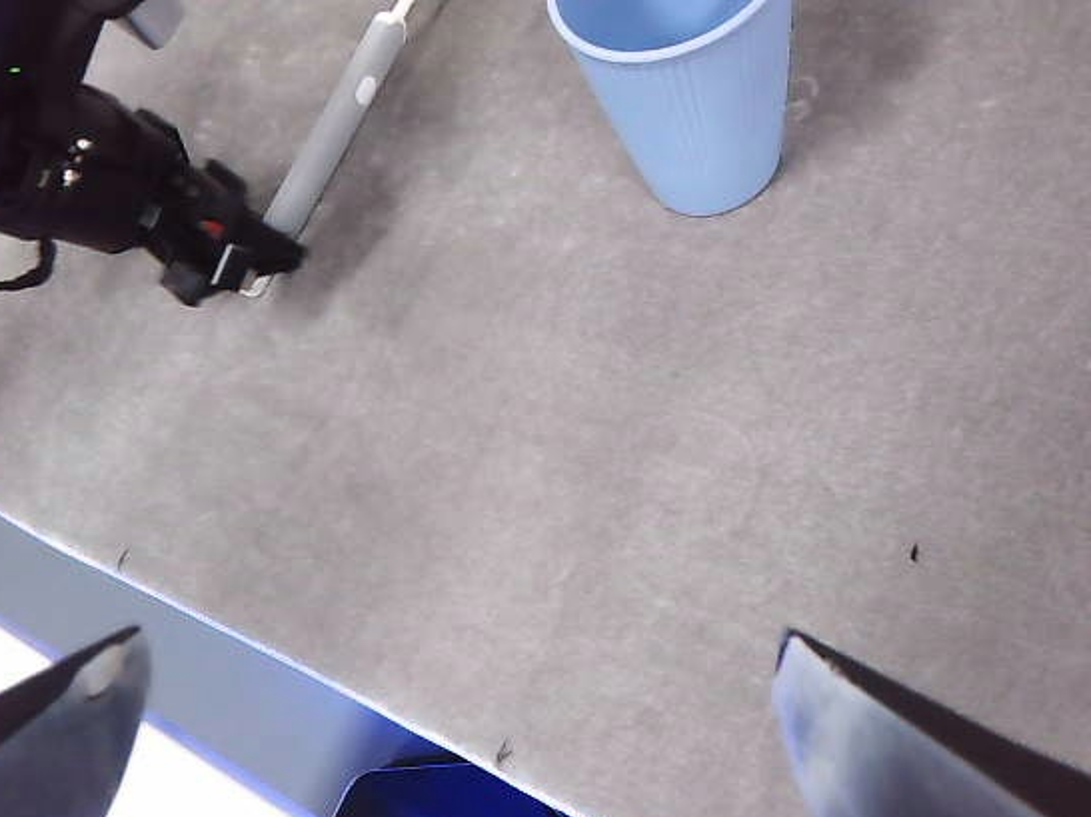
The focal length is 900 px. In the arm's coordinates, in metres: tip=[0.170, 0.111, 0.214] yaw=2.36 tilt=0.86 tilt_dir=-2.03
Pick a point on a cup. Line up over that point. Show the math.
Cup: at (688, 74)
Spot straight below the gripper: (670, 792)
Error right in the picture ≈ 0.039 m
Error up in the picture ≈ 0.211 m
Picture right, in the arm's axes = (cos(yaw), sin(yaw)) = (cos(2.36), sin(2.36)) = (-0.710, 0.704)
Picture up, in the arm's axes = (-sin(yaw), cos(yaw)) = (-0.704, -0.710)
Move = error right × picture right + error up × picture up = 0.039 × (-0.710, 0.704) + 0.211 × (-0.704, -0.710) = (-0.176, -0.122) m
Goal = tip + move = (0.170, 0.111) + (-0.176, -0.122) = (-0.006, -0.011) m
Distance to move = √((-0.176)² + (-0.122)²) = 0.214 m
Lined up before moving (within 0.02 m)? 0.214 ≥ 0.02, so no
